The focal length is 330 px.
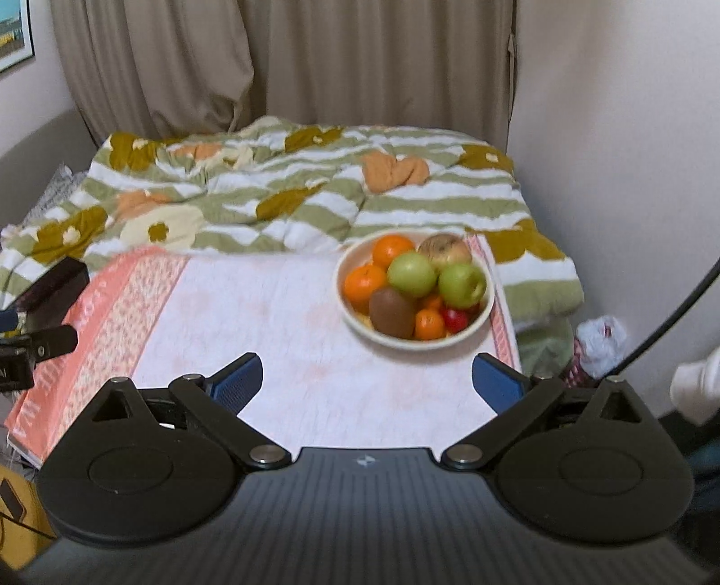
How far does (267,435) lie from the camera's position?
0.993 feet

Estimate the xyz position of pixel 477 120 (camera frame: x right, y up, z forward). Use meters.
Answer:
(0.523, 0.723, 1.372)

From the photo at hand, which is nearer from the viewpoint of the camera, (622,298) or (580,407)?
(580,407)

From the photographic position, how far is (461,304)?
353mm

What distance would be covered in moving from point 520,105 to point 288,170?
0.929 m

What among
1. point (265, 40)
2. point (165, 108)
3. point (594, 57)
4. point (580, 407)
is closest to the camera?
point (580, 407)

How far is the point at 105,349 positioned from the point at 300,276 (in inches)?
12.39

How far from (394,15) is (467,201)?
865 mm

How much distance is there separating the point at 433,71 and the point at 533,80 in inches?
17.72

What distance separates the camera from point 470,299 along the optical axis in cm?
34.7

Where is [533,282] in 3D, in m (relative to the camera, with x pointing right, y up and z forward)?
(0.312, -0.010, 0.567)

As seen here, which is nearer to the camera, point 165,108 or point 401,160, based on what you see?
point 401,160

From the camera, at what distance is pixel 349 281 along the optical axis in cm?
39.3

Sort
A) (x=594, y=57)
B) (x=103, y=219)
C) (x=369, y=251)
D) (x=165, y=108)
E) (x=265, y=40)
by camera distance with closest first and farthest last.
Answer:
(x=369, y=251) → (x=594, y=57) → (x=103, y=219) → (x=265, y=40) → (x=165, y=108)

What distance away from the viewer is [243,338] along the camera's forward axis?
387 millimetres

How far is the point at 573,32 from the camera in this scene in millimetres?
630

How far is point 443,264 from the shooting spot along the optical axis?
0.385m

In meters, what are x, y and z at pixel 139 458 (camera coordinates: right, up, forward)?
(-0.043, -0.035, 0.046)

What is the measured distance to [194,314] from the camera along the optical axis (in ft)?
1.358

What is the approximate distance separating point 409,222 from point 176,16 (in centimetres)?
131.3

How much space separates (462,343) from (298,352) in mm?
189

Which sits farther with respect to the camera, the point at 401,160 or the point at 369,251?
the point at 401,160

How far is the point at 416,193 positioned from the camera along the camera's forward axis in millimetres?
940
